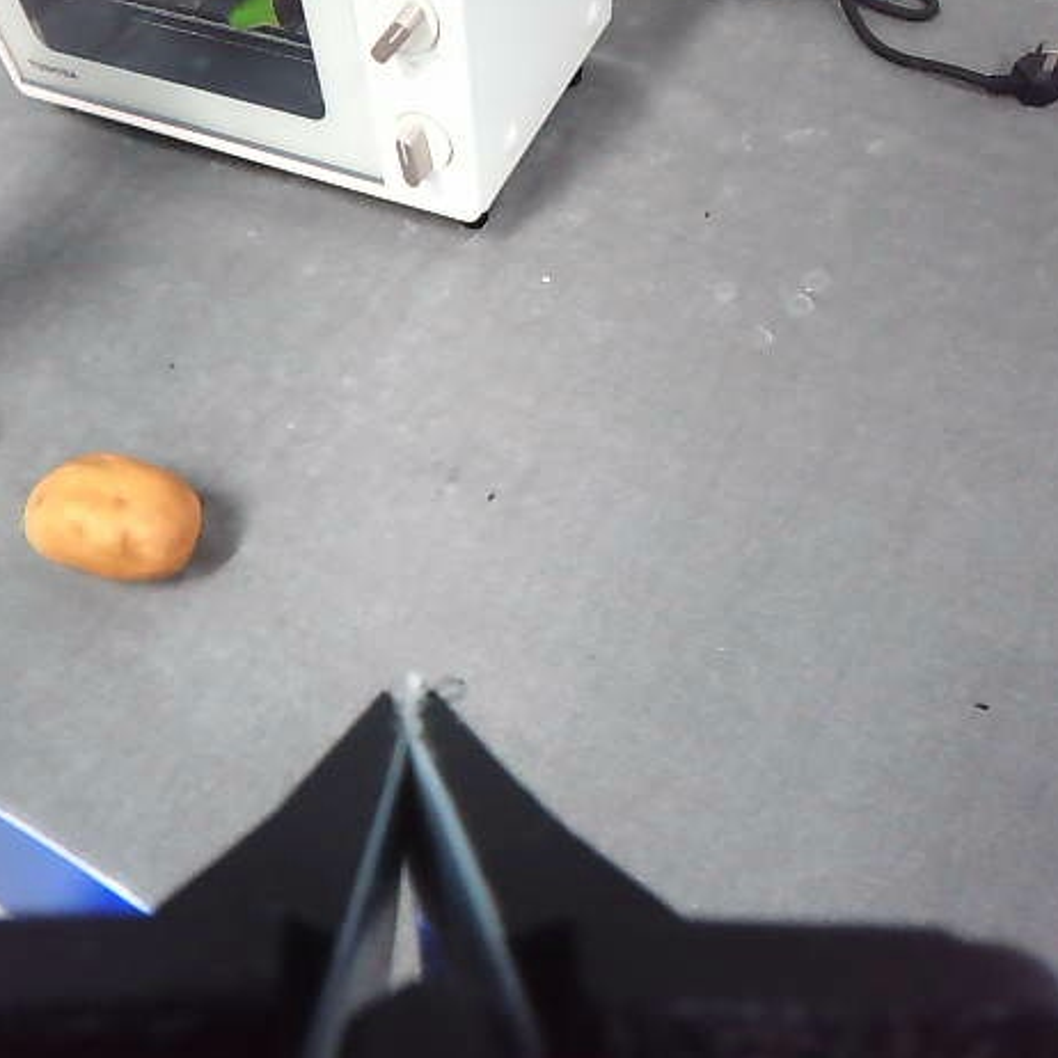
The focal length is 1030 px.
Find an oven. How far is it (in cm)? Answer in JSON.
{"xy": [509, 65], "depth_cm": 57.6}
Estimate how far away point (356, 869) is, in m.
0.086
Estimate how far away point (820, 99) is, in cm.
67.3
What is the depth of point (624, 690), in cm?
48.7
